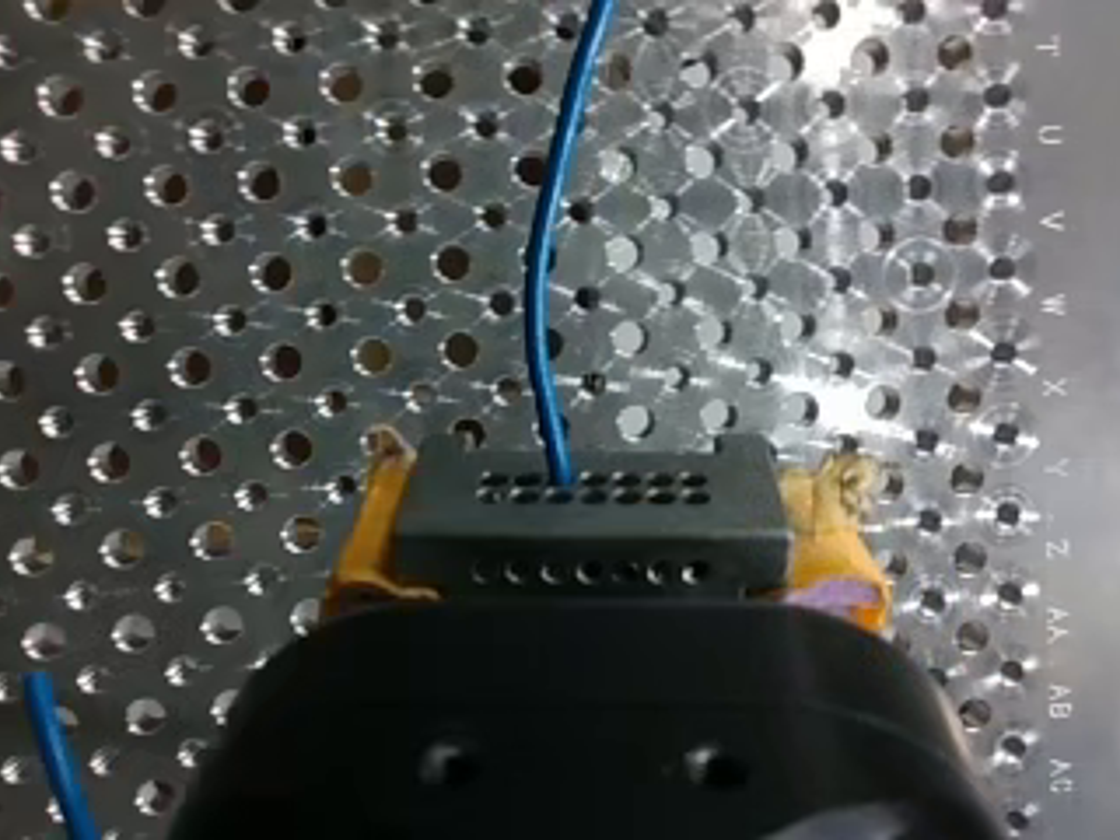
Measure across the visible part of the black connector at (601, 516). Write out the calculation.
True span ≈ 4.1 cm
Opposite edges: (397, 516), (782, 516)
Span in pixels = 782 - 397 = 385 px
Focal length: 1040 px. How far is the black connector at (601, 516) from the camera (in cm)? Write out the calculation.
Depth = focal length * true span / span in pixels = 1040 * 4.1 / 385 = 11.1 cm
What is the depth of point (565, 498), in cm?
11.4
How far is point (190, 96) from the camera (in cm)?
23.0
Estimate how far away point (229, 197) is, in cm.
23.3
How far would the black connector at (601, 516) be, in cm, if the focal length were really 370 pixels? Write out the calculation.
Depth = focal length * true span / span in pixels = 370 * 4.1 / 385 = 3.9 cm
